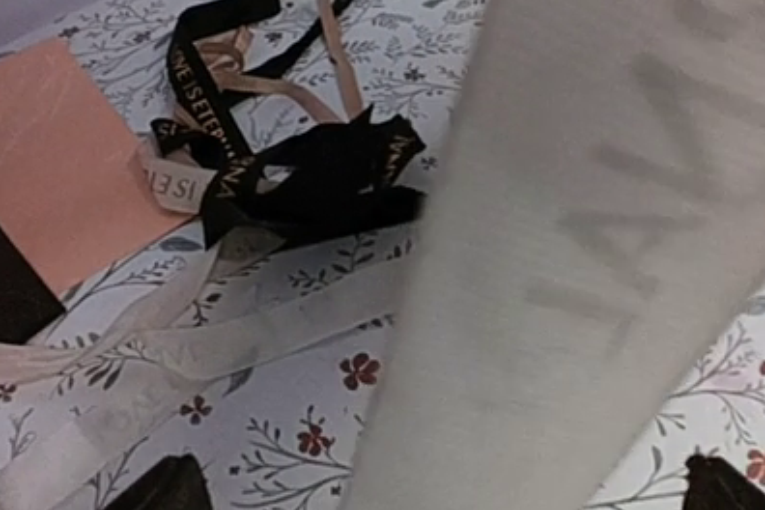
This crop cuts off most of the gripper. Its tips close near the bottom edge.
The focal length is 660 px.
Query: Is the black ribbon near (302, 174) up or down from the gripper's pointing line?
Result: Down
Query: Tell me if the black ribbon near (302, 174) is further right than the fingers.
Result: No
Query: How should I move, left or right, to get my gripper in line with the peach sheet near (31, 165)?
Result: Left
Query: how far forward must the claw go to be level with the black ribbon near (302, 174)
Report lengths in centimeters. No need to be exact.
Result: 23 cm
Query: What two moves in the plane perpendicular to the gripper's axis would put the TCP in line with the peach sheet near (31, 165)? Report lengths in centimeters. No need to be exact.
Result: 25 cm to the left, 6 cm down
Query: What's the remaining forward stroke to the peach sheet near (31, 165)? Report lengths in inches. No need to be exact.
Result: 10 in
